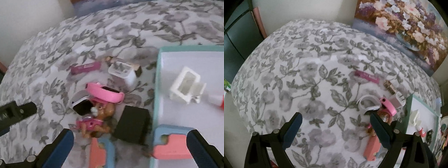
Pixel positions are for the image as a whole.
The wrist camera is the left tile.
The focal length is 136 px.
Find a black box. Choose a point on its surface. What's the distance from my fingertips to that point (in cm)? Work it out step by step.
Where the fingertips would meet: pixel (130, 127), depth: about 12.9 cm
Black box: pixel (132, 125), depth: about 18.6 cm
Ahead = object depth - fingertip depth = 18.6 - 12.9 = 5.7 cm
Right of the fingertips: about 0.5 cm
Down from the fingertips: about 1.3 cm
Total distance = sqrt(ahead^2 + right^2 + down^2) = sqrt(5.7^2 + 0.5^2 + 1.3^2) = 5.9 cm
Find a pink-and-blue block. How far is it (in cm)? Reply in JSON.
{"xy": [172, 143], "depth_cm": 14.6}
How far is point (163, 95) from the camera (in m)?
0.22
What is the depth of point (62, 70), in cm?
33.7
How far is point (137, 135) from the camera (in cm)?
17.7
